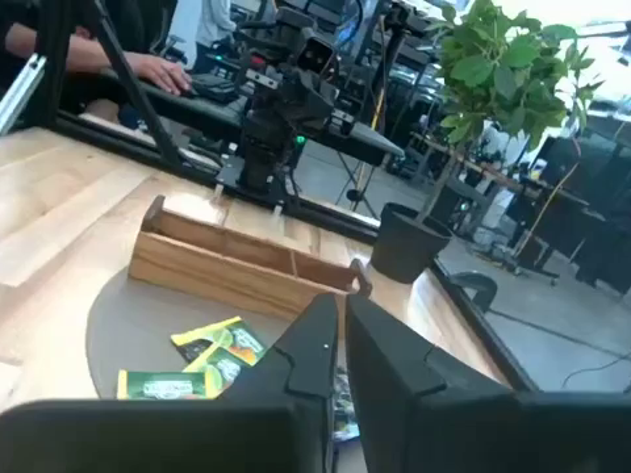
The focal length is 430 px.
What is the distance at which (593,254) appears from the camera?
4347mm

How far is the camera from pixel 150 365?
0.319 m

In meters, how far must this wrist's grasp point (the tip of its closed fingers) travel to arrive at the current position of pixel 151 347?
0.276

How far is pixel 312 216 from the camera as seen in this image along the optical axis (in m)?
0.775

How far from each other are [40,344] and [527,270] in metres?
5.076

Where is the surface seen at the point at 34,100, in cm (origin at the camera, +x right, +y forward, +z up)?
(-44.3, 65.7, 21.5)

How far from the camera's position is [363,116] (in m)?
1.548

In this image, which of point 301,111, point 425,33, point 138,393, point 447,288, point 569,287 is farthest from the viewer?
point 569,287

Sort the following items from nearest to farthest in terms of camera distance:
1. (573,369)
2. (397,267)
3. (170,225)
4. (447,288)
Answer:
1. (170,225)
2. (397,267)
3. (447,288)
4. (573,369)

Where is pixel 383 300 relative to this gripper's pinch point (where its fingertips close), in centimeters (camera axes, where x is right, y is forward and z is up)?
(8.6, 48.7, -6.9)

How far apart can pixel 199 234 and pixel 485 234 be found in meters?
4.783

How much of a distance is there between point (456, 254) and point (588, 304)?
149.4cm

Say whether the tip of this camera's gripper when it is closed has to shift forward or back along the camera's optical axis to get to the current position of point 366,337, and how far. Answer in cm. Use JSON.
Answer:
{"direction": "back", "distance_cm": 2.3}

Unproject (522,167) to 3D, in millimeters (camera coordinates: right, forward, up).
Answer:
(2228, 4642, 743)

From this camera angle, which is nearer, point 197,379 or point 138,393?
point 138,393

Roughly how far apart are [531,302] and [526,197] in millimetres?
1316

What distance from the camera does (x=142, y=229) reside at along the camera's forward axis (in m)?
0.397

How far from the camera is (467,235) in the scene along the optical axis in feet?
16.072

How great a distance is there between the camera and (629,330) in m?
4.184

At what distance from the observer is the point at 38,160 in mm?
567

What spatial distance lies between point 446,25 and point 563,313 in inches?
159.53

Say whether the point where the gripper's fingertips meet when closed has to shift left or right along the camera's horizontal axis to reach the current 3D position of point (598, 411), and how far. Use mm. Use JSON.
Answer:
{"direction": "right", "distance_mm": 16}

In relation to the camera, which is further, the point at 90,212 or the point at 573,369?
the point at 573,369

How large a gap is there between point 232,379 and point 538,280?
16.381 feet

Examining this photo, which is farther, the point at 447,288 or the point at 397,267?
the point at 447,288

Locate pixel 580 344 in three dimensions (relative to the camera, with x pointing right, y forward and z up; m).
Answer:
(2.061, 3.346, -0.845)

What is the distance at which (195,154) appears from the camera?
868 mm
